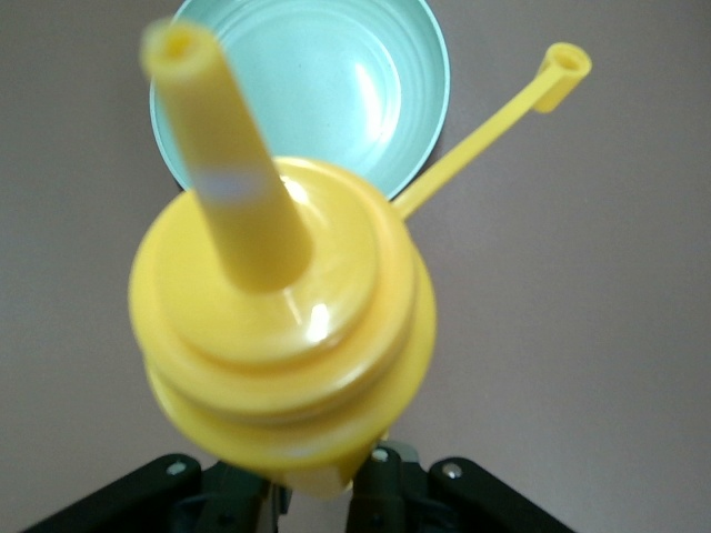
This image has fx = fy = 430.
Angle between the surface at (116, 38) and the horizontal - 0 deg
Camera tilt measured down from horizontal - 82 deg
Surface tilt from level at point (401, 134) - 22 deg
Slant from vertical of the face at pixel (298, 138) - 89 deg
